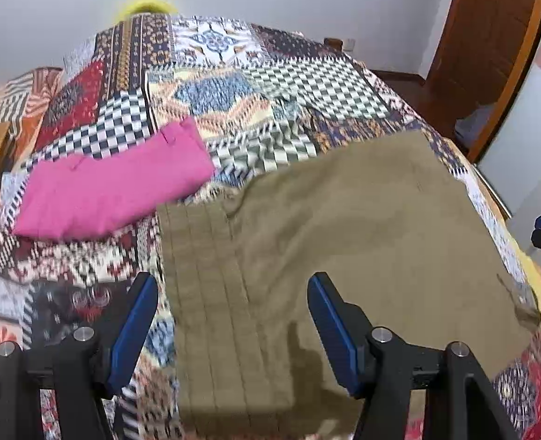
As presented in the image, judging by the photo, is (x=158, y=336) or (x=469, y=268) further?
(x=469, y=268)

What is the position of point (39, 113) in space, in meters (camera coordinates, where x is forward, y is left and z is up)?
(0.532, 0.599, 0.276)

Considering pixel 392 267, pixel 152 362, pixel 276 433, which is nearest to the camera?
pixel 276 433

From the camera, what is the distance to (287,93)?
407 millimetres

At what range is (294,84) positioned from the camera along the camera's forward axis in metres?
0.488

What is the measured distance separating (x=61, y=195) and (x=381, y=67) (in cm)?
223.3

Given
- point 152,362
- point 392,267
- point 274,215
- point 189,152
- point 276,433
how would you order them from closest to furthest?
point 276,433 → point 152,362 → point 392,267 → point 274,215 → point 189,152

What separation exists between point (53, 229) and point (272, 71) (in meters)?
0.465

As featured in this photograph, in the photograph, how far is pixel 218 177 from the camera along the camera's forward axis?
0.885 feet

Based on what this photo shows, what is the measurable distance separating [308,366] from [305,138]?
0.292 meters

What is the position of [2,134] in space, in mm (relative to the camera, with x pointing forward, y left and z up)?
(401, 582, 183)

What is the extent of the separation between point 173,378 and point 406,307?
6.70 inches

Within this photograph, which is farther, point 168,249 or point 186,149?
point 186,149

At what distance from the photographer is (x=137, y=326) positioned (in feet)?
0.268

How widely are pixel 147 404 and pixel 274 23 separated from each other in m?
1.668

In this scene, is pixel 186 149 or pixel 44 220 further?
pixel 186 149

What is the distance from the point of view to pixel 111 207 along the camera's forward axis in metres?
0.272

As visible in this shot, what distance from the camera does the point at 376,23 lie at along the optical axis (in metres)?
1.501

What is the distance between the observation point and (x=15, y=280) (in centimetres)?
19.7

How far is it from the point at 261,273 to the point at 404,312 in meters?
0.108

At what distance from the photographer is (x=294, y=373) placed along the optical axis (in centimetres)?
14.0

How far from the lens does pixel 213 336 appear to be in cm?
15.3

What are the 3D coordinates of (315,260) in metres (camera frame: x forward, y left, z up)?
(0.201, -0.033, -0.029)
